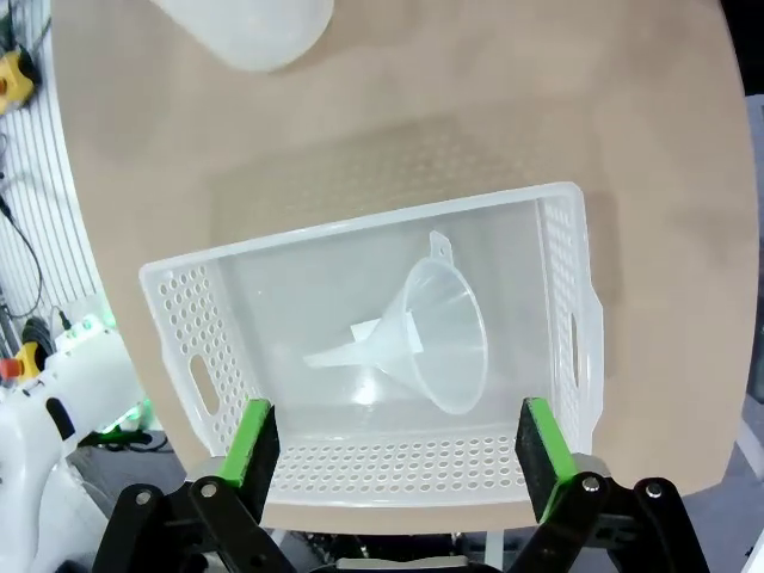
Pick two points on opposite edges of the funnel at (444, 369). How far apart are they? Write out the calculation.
Real span ≈ 10.6 cm
Opposite edges: (386, 310), (477, 402)
Span in pixels = √((477 - 386)² + (402 - 310)²) = 129 px
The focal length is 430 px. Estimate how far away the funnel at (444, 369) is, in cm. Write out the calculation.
Distance from the camera = focal length · real span / span in pixels = 430 · 10.6 / 129 = 35.3 cm
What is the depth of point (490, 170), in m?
0.278
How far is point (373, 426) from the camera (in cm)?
36.8
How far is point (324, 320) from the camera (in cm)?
34.1
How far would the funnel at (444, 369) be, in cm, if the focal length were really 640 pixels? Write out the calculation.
Distance from the camera = focal length · real span / span in pixels = 640 · 10.6 / 129 = 52.6 cm
